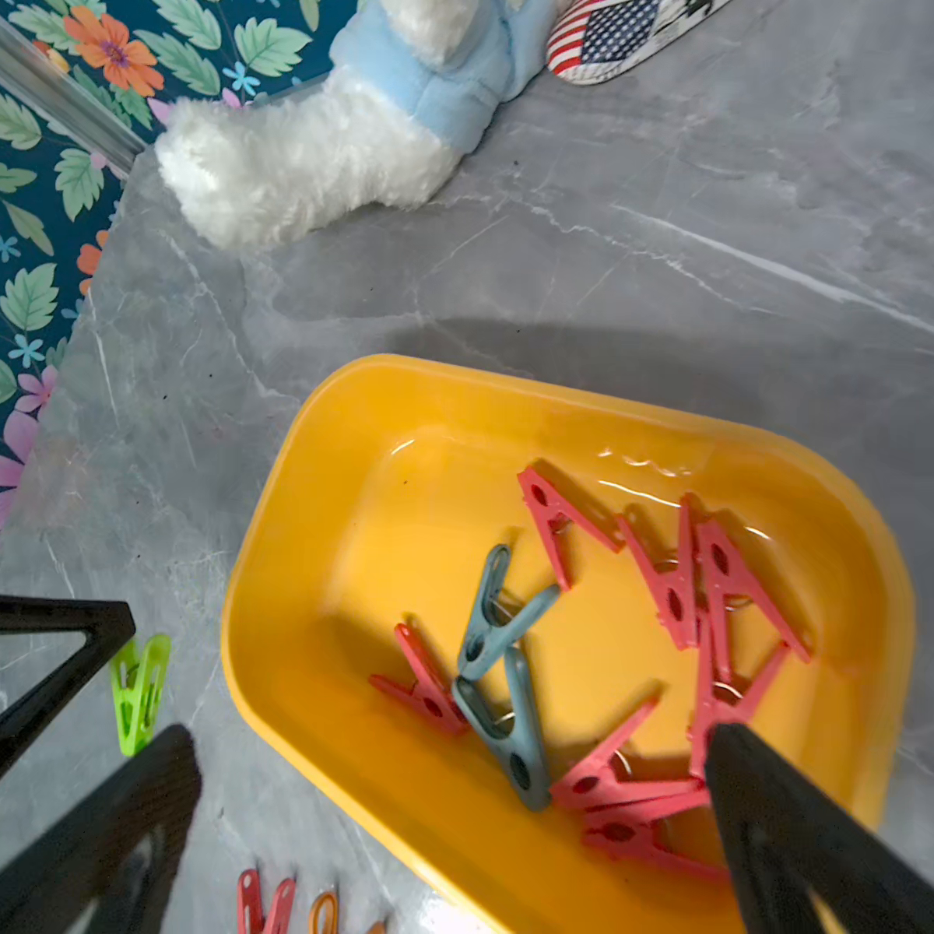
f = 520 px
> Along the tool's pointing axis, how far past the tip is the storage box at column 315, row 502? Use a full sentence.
To be level with the storage box at column 315, row 502, the gripper must still advance 6.8 in.
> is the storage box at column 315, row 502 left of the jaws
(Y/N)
Y
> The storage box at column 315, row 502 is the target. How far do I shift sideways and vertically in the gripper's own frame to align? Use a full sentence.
The in-plane displacement from the gripper axis to the storage box at column 315, row 502 amounts to 2.6 in to the left and 2.2 in down.
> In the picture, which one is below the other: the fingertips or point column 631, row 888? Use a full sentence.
In the picture, point column 631, row 888 is below the fingertips.
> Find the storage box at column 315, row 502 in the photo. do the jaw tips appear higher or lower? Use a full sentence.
In the photo, the jaw tips appear lower than the storage box at column 315, row 502.
